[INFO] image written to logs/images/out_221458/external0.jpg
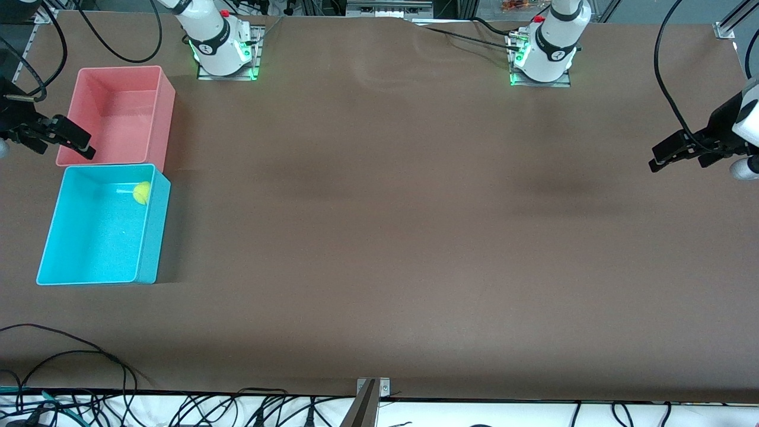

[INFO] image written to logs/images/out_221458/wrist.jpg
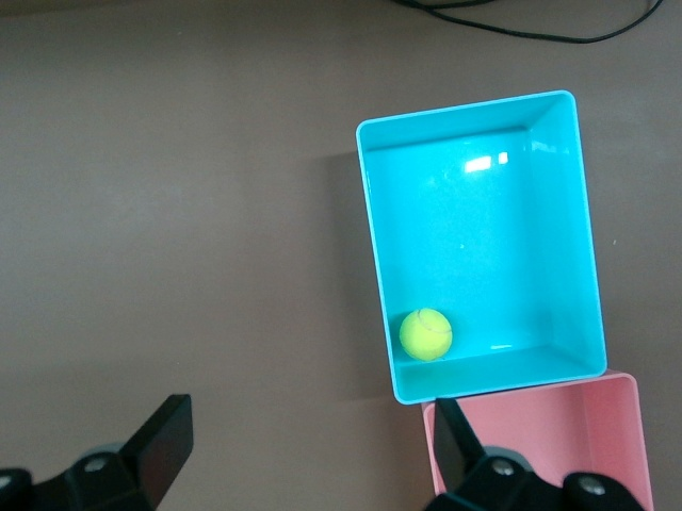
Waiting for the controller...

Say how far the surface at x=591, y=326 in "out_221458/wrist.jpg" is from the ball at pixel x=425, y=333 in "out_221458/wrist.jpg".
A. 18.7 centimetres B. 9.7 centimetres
A
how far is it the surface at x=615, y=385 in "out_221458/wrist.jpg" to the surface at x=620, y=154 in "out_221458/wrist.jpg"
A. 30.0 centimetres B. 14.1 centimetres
A
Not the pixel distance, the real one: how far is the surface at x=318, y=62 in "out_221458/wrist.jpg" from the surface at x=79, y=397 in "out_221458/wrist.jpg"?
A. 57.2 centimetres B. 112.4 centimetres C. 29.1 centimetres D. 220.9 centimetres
A
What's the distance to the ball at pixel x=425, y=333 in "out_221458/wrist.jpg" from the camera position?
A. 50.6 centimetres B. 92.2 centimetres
A
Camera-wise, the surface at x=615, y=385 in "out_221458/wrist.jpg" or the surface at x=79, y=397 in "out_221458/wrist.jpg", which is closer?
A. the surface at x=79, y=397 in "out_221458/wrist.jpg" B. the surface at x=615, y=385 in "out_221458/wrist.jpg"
B
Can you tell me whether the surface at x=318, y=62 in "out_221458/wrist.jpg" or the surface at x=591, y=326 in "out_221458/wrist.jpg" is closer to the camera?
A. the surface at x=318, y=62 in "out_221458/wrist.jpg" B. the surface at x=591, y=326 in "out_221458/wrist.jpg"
B
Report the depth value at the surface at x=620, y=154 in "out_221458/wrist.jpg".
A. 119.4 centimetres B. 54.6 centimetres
B
